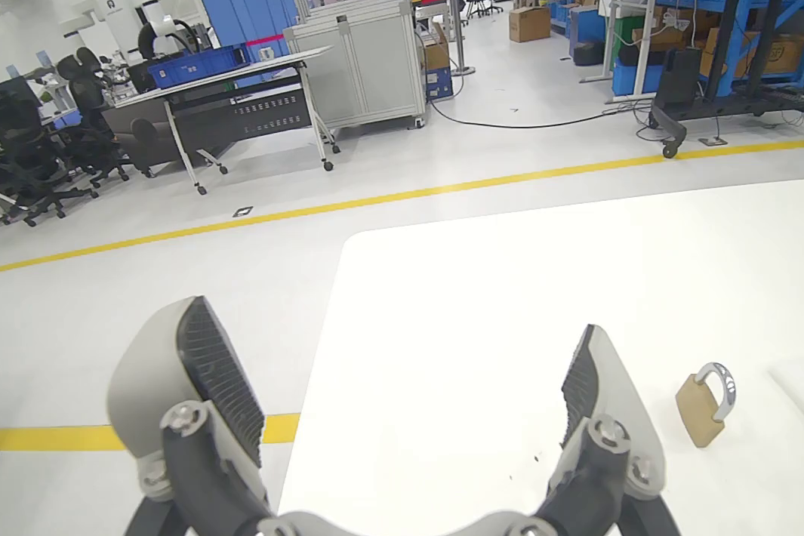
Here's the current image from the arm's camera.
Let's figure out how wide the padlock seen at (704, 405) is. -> About 37 millimetres
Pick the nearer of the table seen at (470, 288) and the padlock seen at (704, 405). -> The padlock
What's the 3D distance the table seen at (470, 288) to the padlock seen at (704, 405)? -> About 240 millimetres
